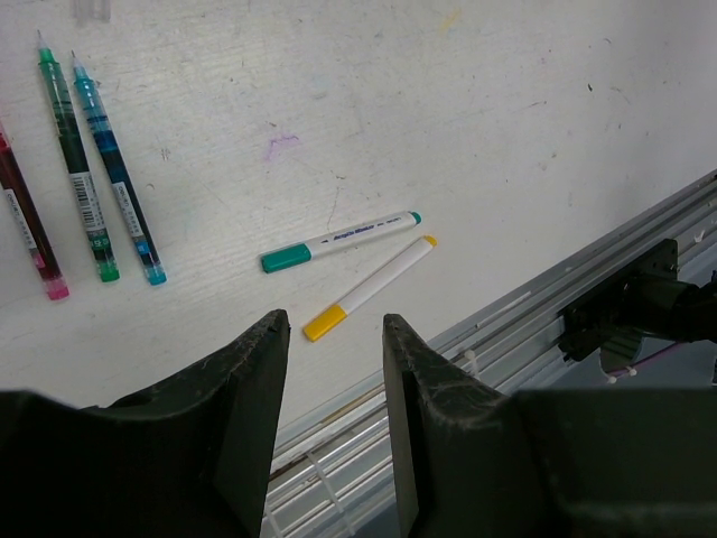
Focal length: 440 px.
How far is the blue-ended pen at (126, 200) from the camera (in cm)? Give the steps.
Actual size ≈ 12.1 cm
Edge pixels: (75, 58), (157, 285)
Size in pixels = √((157 - 75)² + (285 - 58)²) = 241 px
Depth = focal length · actual size / size in pixels = 440 · 12.1 / 241 = 22.1 cm
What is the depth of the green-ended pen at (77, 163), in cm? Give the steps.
Actual size ≈ 12.3 cm
Edge pixels: (41, 34), (110, 281)
Size in pixels = √((110 - 41)² + (281 - 34)²) = 256 px
Depth = focal length · actual size / size in pixels = 440 · 12.3 / 256 = 21.1 cm
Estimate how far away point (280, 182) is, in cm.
28.0
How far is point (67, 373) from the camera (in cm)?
24.4
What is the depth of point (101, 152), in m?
0.224
